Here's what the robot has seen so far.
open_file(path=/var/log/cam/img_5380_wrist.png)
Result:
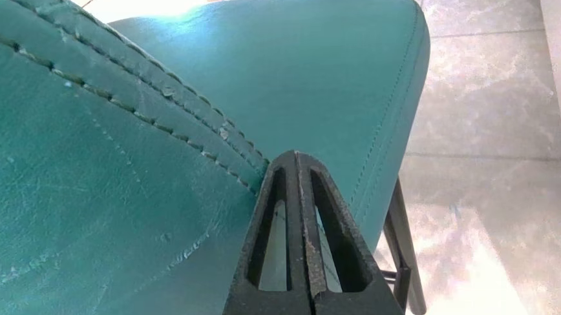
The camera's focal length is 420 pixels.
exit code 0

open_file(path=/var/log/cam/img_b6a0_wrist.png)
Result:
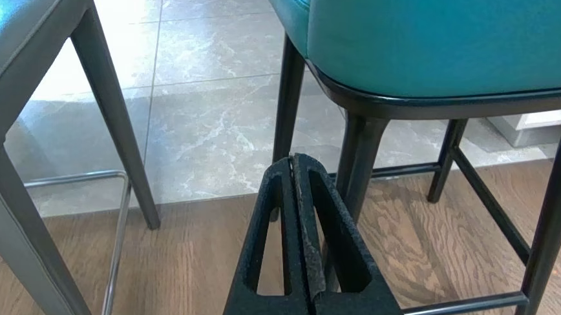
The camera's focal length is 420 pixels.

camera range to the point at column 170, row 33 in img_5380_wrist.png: 17.4 inches
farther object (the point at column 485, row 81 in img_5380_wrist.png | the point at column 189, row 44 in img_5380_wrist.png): the point at column 485, row 81 in img_5380_wrist.png
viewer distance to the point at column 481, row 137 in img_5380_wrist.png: 42.6 inches
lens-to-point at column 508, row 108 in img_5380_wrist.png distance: 44.9 inches
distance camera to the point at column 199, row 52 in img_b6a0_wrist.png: 65.5 inches
